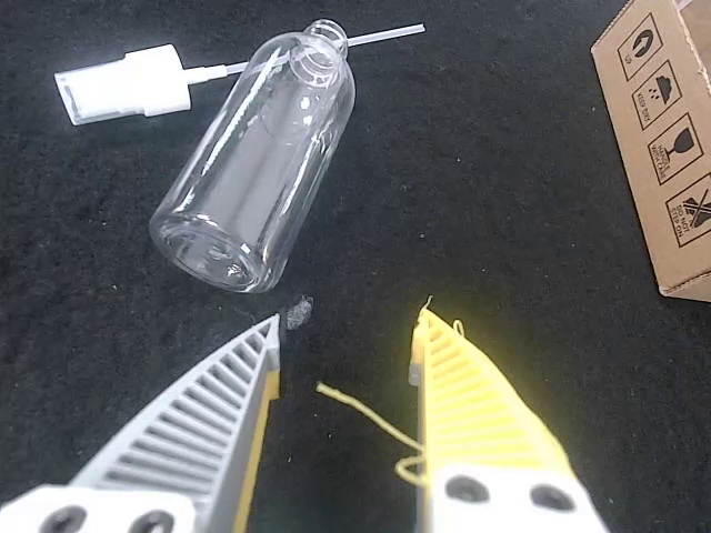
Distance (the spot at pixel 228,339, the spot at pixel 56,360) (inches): 2.1
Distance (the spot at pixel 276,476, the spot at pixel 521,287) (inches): 5.0
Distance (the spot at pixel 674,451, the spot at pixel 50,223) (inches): 9.9
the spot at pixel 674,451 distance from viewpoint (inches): 7.8
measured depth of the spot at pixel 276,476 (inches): 6.4
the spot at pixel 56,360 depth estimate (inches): 6.4
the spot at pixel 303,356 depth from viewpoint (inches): 7.2
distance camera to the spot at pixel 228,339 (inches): 7.0
